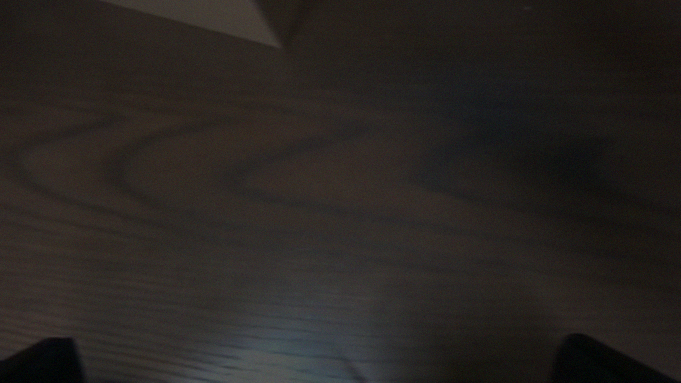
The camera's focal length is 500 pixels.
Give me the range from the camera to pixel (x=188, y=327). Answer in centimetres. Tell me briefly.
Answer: 34.0 cm, roughly.
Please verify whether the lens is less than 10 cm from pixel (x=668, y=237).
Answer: No.
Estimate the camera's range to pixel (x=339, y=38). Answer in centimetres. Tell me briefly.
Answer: Around 36.3 cm.
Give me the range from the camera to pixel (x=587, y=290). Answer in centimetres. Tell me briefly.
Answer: Roughly 30.8 cm.
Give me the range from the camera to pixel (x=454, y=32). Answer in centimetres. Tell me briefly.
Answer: Its depth is about 35.1 cm.
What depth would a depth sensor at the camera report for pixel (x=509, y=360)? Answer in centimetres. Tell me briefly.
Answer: The depth is 30.7 cm.
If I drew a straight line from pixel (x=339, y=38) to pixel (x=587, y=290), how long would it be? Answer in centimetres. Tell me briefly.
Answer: That's roughly 23.5 cm.
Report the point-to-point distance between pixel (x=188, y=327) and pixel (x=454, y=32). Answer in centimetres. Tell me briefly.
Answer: Around 27.7 cm.
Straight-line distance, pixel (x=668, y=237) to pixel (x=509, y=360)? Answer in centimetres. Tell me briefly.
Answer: It's about 12.1 cm.
